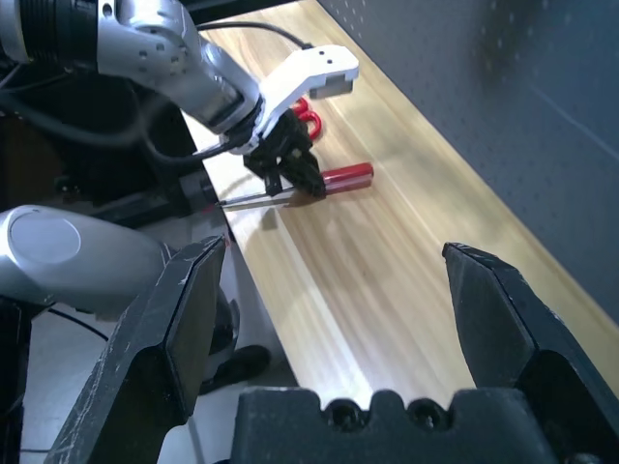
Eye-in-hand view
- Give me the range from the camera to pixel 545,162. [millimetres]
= 365
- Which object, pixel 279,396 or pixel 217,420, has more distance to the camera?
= pixel 217,420
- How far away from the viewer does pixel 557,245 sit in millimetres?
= 386
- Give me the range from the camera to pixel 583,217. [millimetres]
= 348
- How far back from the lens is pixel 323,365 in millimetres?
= 336
